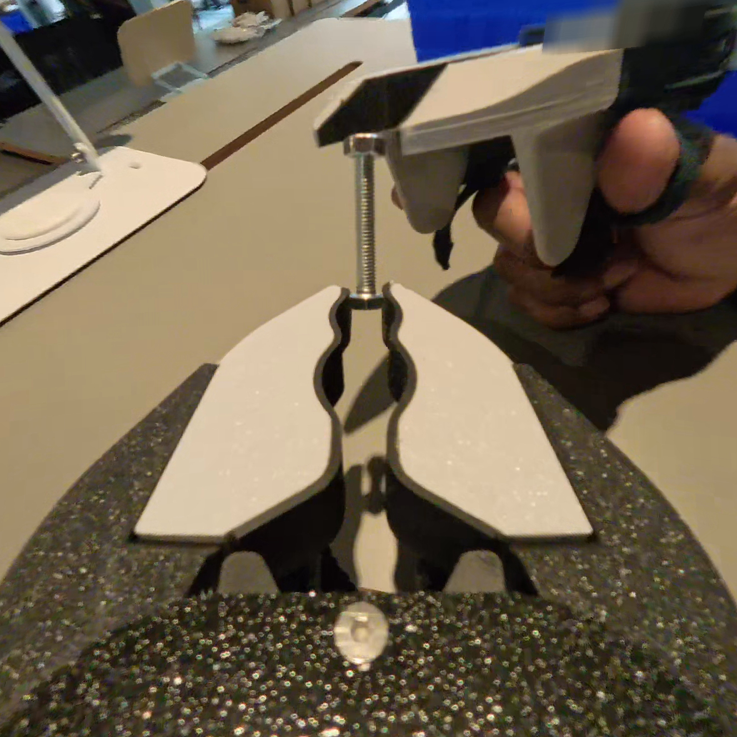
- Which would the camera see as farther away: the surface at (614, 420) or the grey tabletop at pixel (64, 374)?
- the grey tabletop at pixel (64, 374)
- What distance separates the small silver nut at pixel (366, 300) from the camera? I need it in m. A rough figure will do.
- around 0.12 metres
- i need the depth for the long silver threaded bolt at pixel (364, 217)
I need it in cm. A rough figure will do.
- around 12 centimetres
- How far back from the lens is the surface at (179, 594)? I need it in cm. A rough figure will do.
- around 6 centimetres
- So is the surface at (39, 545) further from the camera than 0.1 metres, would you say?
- no
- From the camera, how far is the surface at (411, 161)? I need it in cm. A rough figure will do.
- around 15 centimetres
